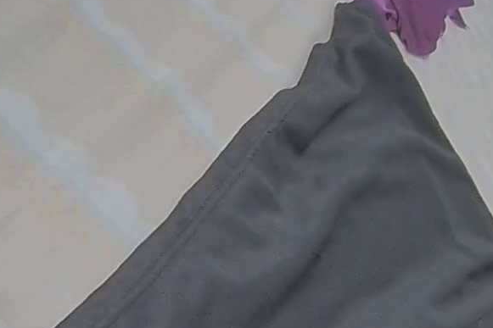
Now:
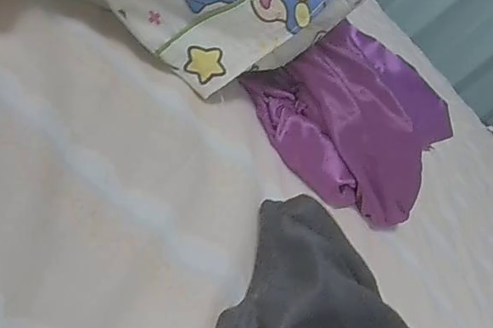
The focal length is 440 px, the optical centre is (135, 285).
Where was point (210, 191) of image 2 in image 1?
out of view
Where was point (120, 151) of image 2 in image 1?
out of view
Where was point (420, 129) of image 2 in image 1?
out of view
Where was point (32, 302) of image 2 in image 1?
[227, 7]
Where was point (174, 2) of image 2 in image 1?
out of view
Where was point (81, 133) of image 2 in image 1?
out of view
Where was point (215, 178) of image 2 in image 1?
out of view
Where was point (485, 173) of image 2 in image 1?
out of view
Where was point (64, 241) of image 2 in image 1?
out of view
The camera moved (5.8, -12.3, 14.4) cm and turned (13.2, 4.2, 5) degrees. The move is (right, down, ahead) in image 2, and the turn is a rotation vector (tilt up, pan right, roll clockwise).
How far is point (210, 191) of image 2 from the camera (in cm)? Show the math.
Match in image 1: out of view, so can't triangulate
Depth ~ 20.5 cm
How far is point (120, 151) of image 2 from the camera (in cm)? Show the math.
Match in image 1: out of view, so can't triangulate
Depth ~ 18.7 cm
